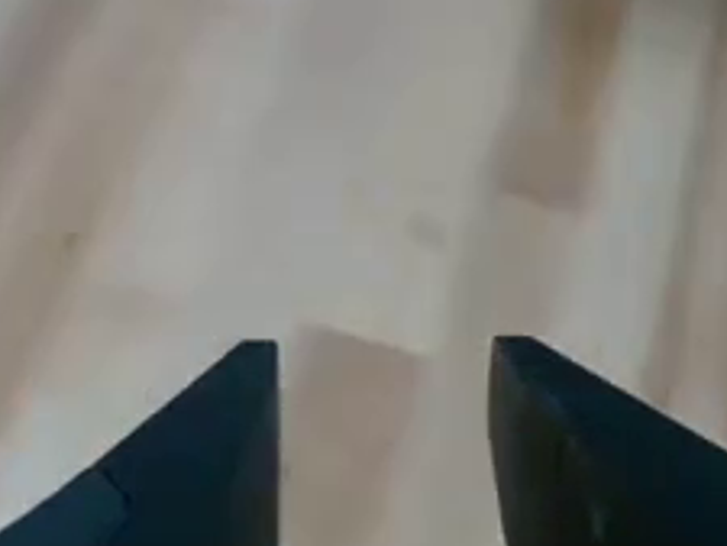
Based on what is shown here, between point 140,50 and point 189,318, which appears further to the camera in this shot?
point 140,50

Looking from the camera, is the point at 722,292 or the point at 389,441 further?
the point at 722,292

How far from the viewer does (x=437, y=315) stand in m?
0.389

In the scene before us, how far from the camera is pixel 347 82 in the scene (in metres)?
0.433

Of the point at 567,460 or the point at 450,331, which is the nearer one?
the point at 567,460

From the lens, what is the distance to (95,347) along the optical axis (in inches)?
14.96

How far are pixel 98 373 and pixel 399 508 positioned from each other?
11.7 cm

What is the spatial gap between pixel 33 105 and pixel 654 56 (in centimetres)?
26.0

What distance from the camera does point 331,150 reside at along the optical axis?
41.8 centimetres

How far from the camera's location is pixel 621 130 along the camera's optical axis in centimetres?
42.5

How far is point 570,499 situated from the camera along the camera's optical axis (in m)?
0.086

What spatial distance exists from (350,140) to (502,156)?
0.199 ft

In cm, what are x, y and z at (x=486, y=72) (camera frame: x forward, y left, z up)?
(43.7, -5.0, 8.4)

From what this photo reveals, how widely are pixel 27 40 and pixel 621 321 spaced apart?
270mm

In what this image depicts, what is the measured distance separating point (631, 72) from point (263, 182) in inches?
6.32

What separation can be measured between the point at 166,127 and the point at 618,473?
365mm

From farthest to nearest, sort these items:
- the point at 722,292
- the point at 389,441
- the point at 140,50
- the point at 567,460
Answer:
the point at 140,50 > the point at 722,292 > the point at 389,441 > the point at 567,460

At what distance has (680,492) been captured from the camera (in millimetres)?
75

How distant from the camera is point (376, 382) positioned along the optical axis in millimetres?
377

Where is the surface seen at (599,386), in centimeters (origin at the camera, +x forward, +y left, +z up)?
(9.4, -2.0, -1.0)

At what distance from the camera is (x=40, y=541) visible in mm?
67

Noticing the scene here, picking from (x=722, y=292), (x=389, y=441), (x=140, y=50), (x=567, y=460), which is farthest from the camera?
(x=140, y=50)

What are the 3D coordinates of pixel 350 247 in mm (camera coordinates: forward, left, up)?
(400, 6, 10)
